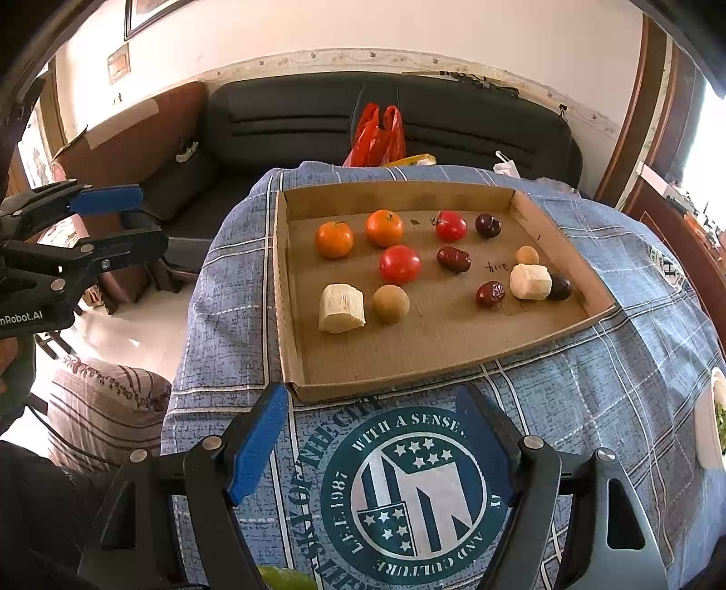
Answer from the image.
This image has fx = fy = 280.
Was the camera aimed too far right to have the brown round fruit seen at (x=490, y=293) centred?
no
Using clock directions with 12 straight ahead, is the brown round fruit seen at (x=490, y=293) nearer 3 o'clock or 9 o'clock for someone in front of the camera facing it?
9 o'clock
